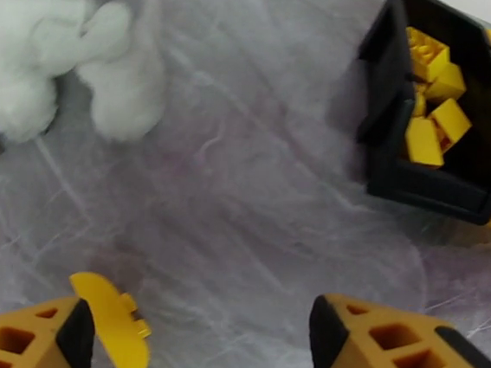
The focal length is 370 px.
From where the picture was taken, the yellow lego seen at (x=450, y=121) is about 24.2 cm away.
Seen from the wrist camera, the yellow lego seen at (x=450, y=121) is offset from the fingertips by 19.9 cm to the right.
